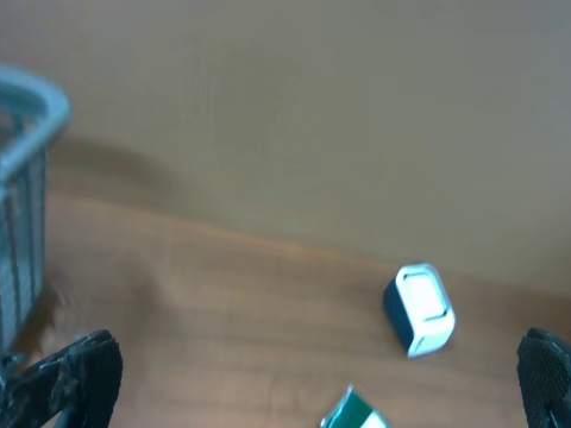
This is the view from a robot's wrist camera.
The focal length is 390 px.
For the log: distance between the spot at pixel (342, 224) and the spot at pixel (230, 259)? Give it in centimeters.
22 centimeters
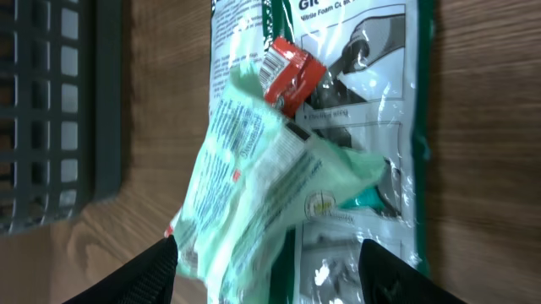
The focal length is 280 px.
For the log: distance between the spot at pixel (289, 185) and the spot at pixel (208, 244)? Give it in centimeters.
6 centimeters
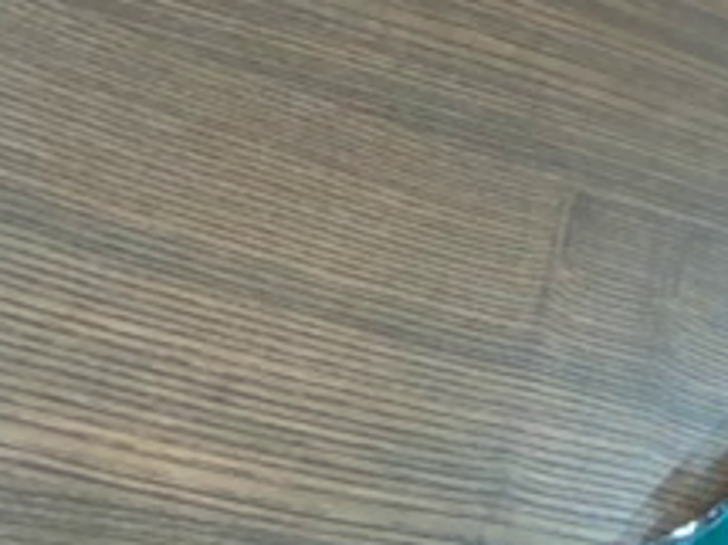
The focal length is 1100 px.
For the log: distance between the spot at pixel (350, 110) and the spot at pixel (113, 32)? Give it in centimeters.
6 centimeters
